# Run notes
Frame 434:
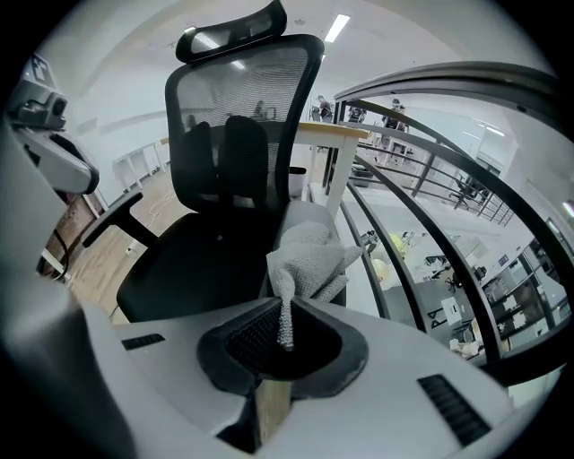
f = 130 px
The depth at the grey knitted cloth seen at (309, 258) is 12 centimeters.
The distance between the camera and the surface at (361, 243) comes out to 65 centimeters.
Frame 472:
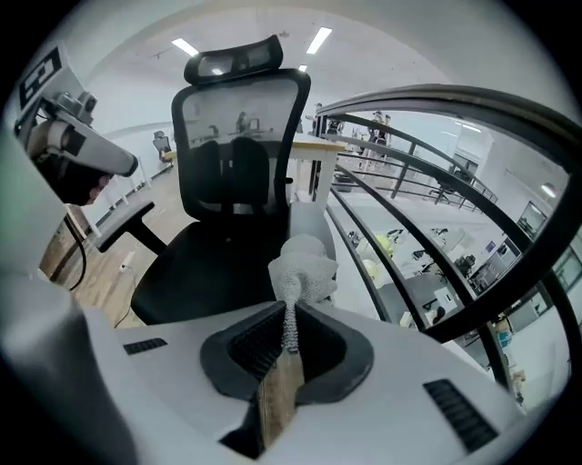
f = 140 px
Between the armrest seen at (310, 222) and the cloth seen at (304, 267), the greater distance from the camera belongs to the armrest.
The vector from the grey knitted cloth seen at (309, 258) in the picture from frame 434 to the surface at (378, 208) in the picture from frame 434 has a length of 151 centimeters.
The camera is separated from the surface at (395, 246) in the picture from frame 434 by 41 centimeters.
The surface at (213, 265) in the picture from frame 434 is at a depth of 34 centimeters.
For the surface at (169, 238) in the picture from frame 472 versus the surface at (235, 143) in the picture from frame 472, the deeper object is the surface at (169, 238) in the picture from frame 472.
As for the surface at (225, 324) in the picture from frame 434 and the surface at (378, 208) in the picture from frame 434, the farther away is the surface at (378, 208) in the picture from frame 434.
